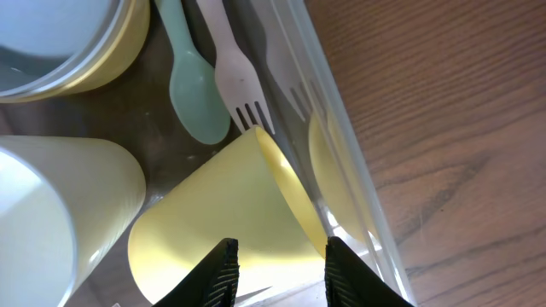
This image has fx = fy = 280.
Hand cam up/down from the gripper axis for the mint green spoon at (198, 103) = Up
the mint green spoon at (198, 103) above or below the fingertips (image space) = Above
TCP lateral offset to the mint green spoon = Left 1.8 inches
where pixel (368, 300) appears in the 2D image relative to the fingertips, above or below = Below
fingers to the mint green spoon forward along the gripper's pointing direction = 3.6 inches
